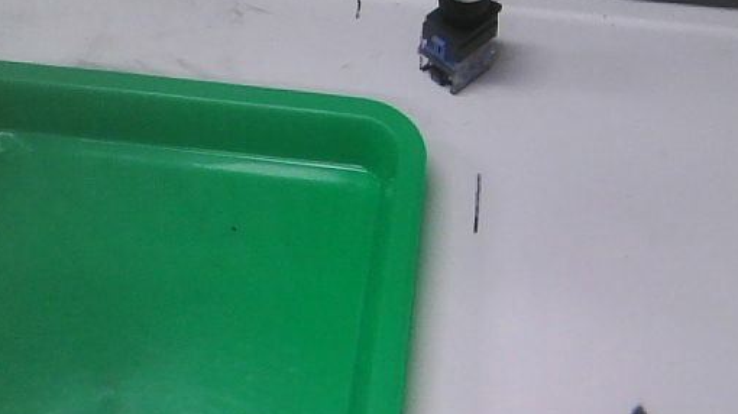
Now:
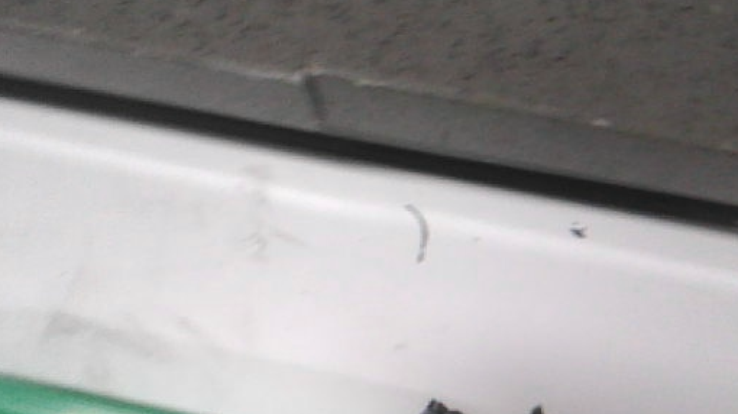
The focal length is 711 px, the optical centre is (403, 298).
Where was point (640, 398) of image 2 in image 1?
[529, 83]
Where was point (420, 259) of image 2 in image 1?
[357, 17]
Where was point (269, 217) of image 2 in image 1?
[244, 0]
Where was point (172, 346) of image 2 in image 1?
[175, 73]
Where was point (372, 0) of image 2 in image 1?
out of view
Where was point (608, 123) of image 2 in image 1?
out of view
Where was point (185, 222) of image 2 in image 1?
[180, 5]
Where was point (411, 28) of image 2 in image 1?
out of view
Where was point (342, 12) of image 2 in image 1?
out of view
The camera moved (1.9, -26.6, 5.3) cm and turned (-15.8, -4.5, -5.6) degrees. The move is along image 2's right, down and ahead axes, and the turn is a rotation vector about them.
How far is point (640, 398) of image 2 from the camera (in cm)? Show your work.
In image 1: (529, 83)
Lens distortion: small
Corrected for the turn = (529, 83) rotated by (15.8, 4.5, 5.6) degrees = (643, -145)
Disparity in y = -145 - 398 = -543 px
Pixels from centre = -145 - 298 = -443 px
Depth = (focal length · move down - pixels from centre · move ahead) / disparity = (711 · (-26.6) - (-443) · 5.3) / (-543) = (-18912.6 - (-2347.9)) / (-543) = -16564.7 / (-543) = 30.5 cm
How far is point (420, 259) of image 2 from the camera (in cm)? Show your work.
In image 1: (357, 17)
Lens distortion: small
Corrected for the turn = (357, 17) rotated by (15.8, 4.5, 5.6) degrees = (453, -245)
Disparity in y = -245 - 259 = -504 px
Pixels from centre = -245 - 298 = -543 px
Depth = (focal length · move down - pixels from centre · move ahead) / disparity = (711 · (-26.6) - (-543) · 5.3) / (-504) = (-18912.6 - (-2877.9)) / (-504) = -16034.7 / (-504) = 31.8 cm
